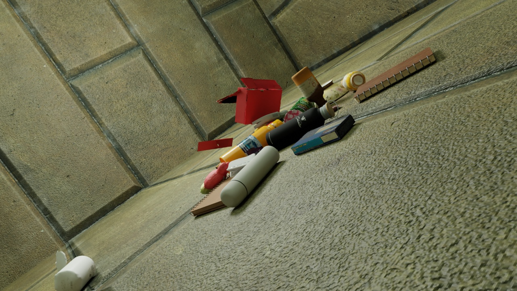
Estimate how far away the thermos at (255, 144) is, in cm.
118.7
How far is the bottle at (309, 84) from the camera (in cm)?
128.9
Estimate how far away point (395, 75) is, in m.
1.03
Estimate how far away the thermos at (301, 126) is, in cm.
106.7
